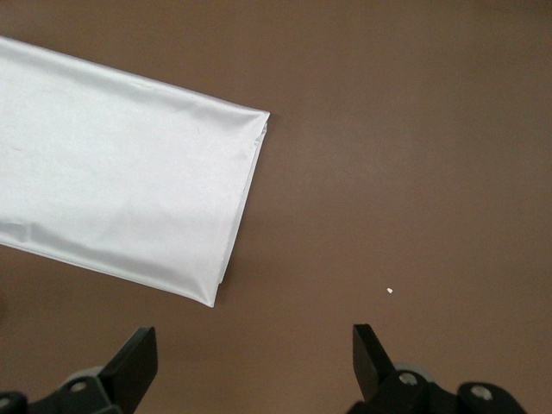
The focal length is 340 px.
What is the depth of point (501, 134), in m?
0.578
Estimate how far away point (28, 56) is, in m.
0.567
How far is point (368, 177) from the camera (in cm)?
58.3
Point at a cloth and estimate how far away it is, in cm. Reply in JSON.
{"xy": [127, 168], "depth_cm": 57.9}
